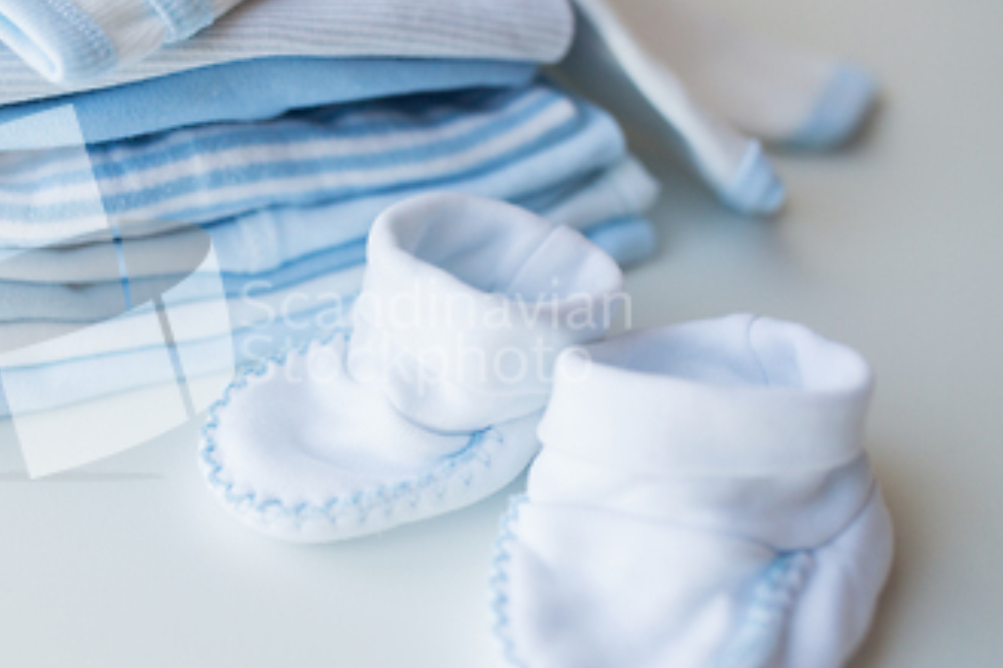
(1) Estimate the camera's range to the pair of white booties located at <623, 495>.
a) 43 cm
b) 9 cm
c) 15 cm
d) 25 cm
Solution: a
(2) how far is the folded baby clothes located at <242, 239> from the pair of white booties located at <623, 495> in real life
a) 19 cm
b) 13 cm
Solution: b
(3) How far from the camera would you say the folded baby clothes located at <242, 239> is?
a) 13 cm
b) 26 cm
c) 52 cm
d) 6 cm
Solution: c
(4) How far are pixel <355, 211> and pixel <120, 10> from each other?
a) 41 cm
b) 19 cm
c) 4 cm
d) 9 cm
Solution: d
